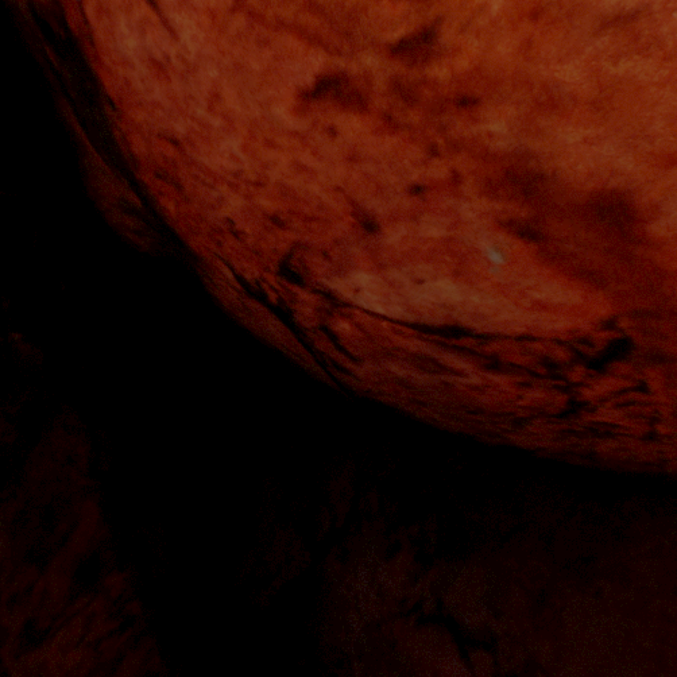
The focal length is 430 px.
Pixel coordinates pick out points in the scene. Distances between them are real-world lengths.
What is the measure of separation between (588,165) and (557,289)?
841 mm

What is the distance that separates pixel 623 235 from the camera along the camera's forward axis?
222cm

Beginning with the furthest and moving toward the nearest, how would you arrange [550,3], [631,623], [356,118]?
[631,623], [356,118], [550,3]

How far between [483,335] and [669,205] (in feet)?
5.22

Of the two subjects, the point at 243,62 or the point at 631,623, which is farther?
the point at 631,623

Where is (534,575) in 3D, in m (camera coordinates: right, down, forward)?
(1.82, 2.19, 4.07)

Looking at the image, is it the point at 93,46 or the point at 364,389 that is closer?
the point at 93,46

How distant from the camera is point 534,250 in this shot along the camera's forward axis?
2.60m

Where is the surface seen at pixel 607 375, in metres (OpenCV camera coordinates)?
(1.87, 0.25, 2.95)

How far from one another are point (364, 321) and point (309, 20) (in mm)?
2532

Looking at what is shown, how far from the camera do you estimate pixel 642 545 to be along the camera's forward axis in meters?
3.75

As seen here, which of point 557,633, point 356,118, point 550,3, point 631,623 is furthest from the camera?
point 557,633

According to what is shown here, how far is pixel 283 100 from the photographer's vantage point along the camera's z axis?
2.92 m

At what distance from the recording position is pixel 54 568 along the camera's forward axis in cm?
455

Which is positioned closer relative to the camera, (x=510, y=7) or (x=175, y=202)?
(x=510, y=7)

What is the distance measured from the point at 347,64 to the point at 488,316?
1.96 metres

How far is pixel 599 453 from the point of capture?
402 cm

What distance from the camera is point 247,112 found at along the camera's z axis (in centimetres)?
321

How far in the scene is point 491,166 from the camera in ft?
7.81

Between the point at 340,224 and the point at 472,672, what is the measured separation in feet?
13.2

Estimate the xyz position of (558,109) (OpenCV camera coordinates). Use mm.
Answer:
(1061, -1102, 1986)

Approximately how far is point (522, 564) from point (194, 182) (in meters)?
4.95

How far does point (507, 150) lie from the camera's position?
226cm
